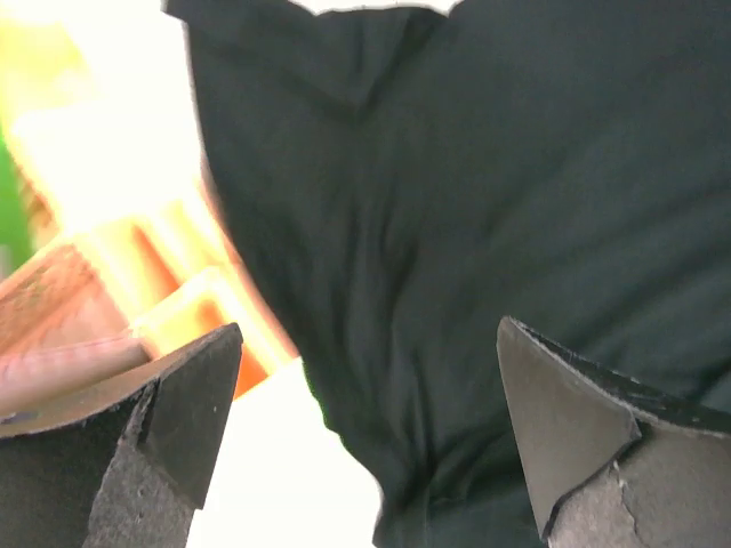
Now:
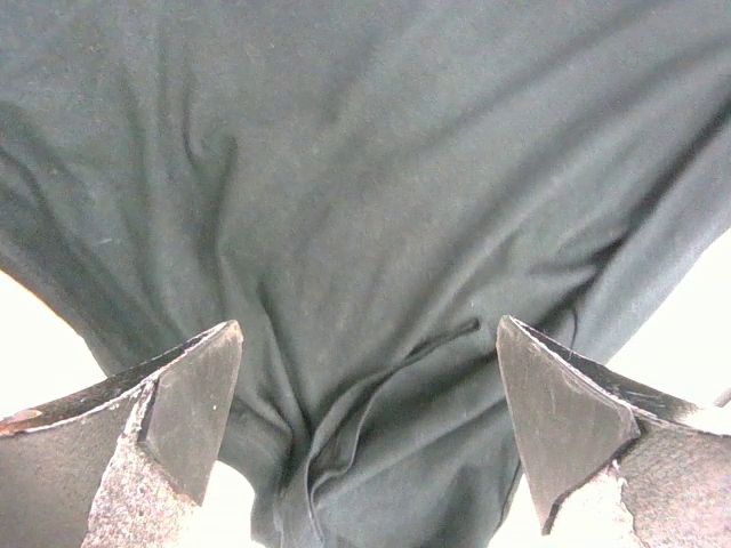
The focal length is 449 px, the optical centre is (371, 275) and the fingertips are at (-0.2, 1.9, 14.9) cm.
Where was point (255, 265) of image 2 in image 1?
[414, 337]
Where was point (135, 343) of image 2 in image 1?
[324, 376]
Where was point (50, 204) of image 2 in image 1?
[288, 272]
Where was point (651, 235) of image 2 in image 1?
out of view
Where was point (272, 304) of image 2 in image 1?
[421, 365]
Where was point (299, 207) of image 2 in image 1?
[452, 300]
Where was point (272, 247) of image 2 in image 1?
[428, 326]
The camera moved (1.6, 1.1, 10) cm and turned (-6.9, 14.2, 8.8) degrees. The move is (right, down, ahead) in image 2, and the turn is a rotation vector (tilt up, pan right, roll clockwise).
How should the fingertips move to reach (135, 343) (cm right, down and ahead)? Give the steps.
Same point in image 1: (324, 376)
Lens distortion: small
Corrected for the turn = (324, 376) rotated by (6.9, -14.2, -8.8) degrees = (222, 339)
Shift in x = 222 − 135 = 87 px
Pixels from centre = 222 − 371 = -149 px
Depth = (focal length × move right − pixels from centre × move ahead) / shift = (449 × 1.6 − (-149) × 10) / 87 = (718.4 − (-1490)) / 87 = 2208.4 / 87 = 25.4 cm
Right of the camera ≈ -13.5 cm
Down from the camera ≈ 3.8 cm
From the fingertips = (right, down, depth) − fingertips = (-13.5, 3.8, 25.4) − (-0.2, 1.9, 14.9) = (-13.3, 1.9, 10.5) cm
Between the fingers? no
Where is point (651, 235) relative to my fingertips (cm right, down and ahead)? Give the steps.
Same point in image 1: out of view, so can't triangulate
Depth ≈ 29.0 cm
Right of the camera ≈ 18.3 cm
Down from the camera ≈ -2.6 cm
From the fingertips = (right, down, depth) − fingertips = (18.3, -2.6, 29.0) − (-0.2, 1.9, 14.9) = (18.5, -4.5, 14.1) cm
Between the fingers? no
